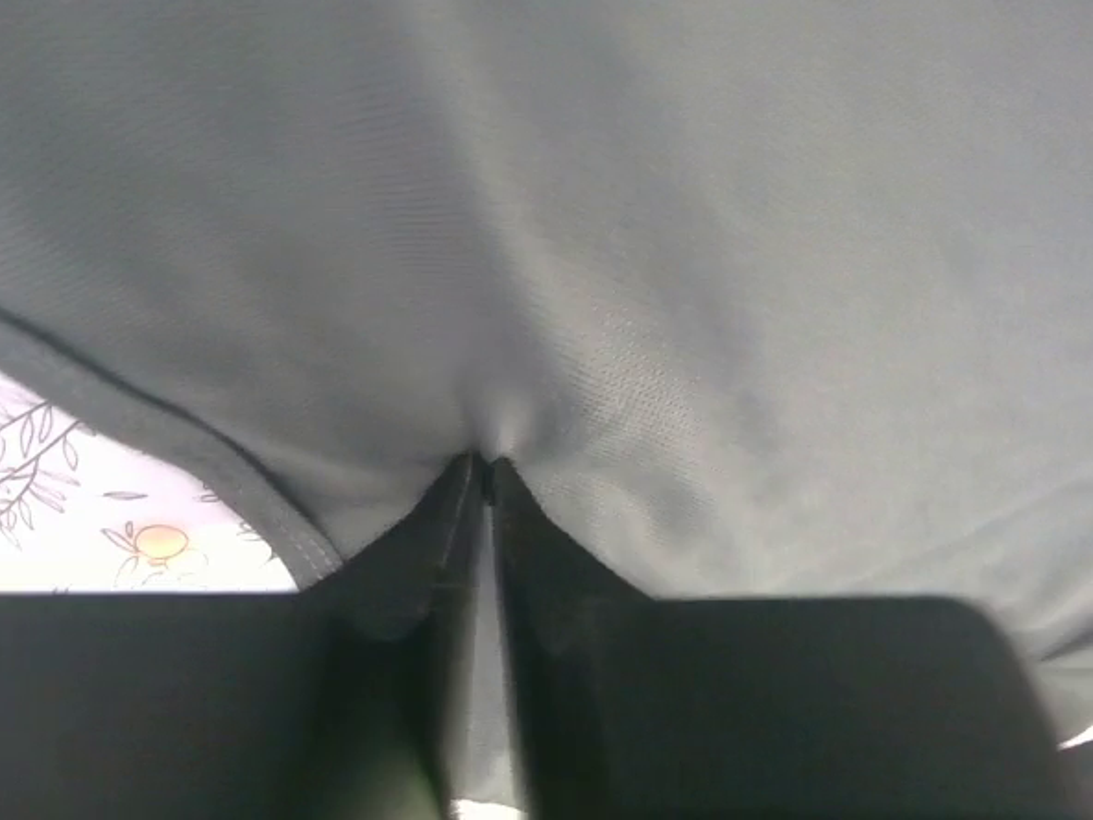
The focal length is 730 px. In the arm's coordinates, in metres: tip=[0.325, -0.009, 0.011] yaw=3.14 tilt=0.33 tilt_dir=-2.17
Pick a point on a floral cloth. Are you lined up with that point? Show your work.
Floral cloth: pixel (28, 501)
Where the gripper would land: (479, 466)
Error right in the picture ≈ -0.085 m
Error up in the picture ≈ 0.007 m (measured parallel to the ground, though from here the point appears below the landing spot)
Picture right, in the arm's axes = (cos(yaw), sin(yaw)) = (cos(3.14), sin(3.14)) = (-1.000, 0.002)
Picture up, in the arm's axes = (-sin(yaw), cos(yaw)) = (-0.002, -1.000)
Move = error right × picture right + error up × picture up = -0.085 × (-1.000, 0.002) + 0.007 × (-0.002, -1.000) = (0.085, -0.007) m
Goal = tip + move = (0.325, -0.009) + (0.085, -0.007) = (0.410, -0.016) m
Distance to move = √(0.085² + (-0.007)²) = 0.085 m
Lined up (within 0.02 m)? 0.085 ≥ 0.02, so no
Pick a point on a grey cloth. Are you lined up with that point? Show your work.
Grey cloth: pixel (700, 228)
Where the gripper would land: (479, 466)
Error right in the picture ≈ 0.041 m
Error up in the picture ≈ 0.049 m
Picture right, in the arm's axes = (cos(yaw), sin(yaw)) = (cos(3.14), sin(3.14)) = (-1.000, 0.002)
Picture up, in the arm's axes = (-sin(yaw), cos(yaw)) = (-0.002, -1.000)
Move = error right × picture right + error up × picture up = 0.041 × (-1.000, 0.002) + 0.049 × (-0.002, -1.000) = (-0.041, -0.049) m
Goal = tip + move = (0.325, -0.009) + (-0.041, -0.049) = (0.284, -0.058) m
Distance to move = √((-0.041)² + (-0.049)²) = 0.064 m
Lined up (within 0.02 m)? 0.064 ≥ 0.02, so no
